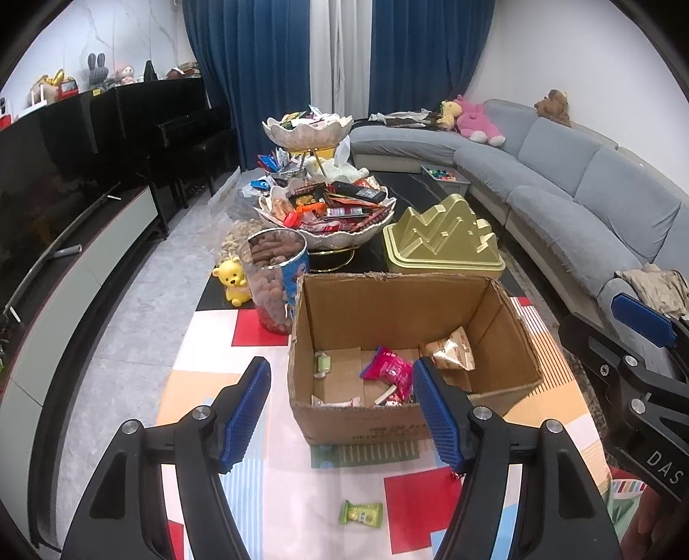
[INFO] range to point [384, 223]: 47.1 cm.
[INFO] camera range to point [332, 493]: 24.5 cm.
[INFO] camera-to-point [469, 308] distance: 32.2 cm.
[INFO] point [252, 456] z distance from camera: 27.5 cm.
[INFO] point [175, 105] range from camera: 143.5 cm.
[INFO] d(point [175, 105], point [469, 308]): 244.0 cm.
